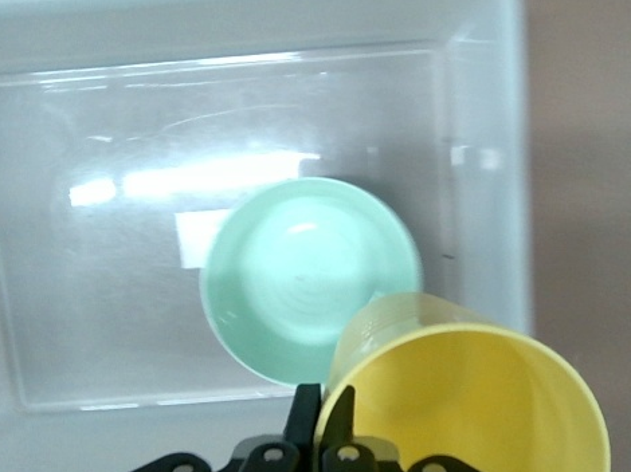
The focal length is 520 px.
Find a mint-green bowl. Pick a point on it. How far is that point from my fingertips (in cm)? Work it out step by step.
Where the fingertips would meet: pixel (323, 435), depth ≈ 16.4 cm
Mint-green bowl: pixel (314, 247), depth ≈ 33.3 cm
Ahead = object depth - fingertip depth = 33.3 - 16.4 = 16.9 cm
Right of the fingertips ≈ -1.6 cm
Down from the fingertips ≈ -5.7 cm
Distance = √(ahead² + right² + down²) = √(16.9² + (-1.6)² + (-5.7)²) = 17.9 cm
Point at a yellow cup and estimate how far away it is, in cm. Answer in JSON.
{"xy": [451, 384], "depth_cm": 21.7}
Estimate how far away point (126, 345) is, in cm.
34.0
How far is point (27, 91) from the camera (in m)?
0.318
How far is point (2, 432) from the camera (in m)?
0.321
